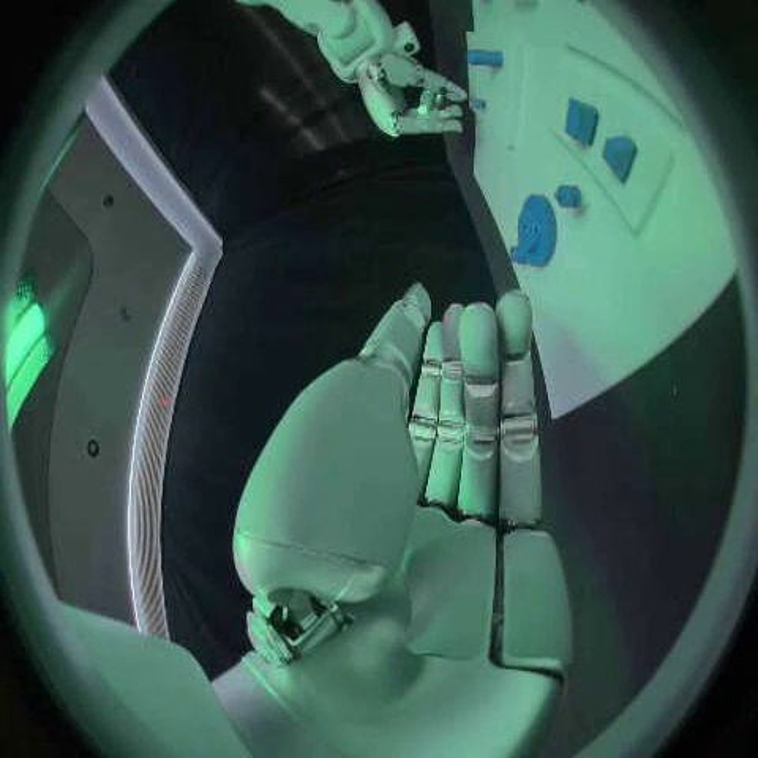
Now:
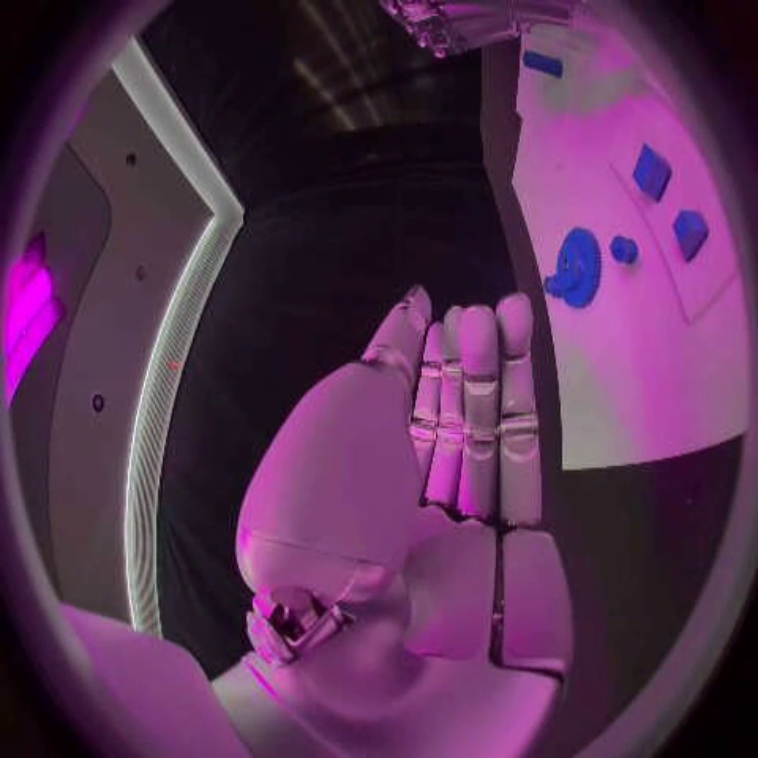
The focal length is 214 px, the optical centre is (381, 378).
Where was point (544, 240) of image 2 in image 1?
[505, 217]
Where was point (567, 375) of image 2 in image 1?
[541, 329]
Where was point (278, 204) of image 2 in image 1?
[255, 231]
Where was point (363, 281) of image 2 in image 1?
[345, 293]
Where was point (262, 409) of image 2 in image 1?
[257, 432]
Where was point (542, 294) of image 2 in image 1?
[510, 265]
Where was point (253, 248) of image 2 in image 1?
[234, 277]
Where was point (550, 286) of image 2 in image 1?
[515, 255]
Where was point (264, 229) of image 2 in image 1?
[243, 258]
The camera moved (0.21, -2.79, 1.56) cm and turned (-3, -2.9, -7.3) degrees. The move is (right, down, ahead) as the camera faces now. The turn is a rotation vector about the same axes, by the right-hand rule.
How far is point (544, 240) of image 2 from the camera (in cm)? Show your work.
Same point in image 1: (505, 217)
Lens distortion: too large to triangulate
Depth ≈ 20.2 cm
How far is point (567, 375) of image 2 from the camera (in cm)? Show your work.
Same point in image 1: (541, 329)
Lens distortion: too large to triangulate
Depth ≈ 17.5 cm
